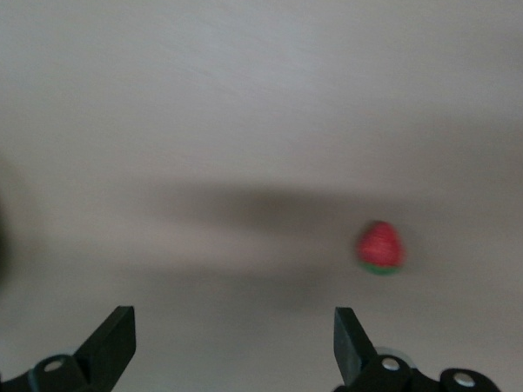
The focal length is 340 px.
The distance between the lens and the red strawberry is 24 centimeters.
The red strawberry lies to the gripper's right.
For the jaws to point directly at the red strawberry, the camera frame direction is up.
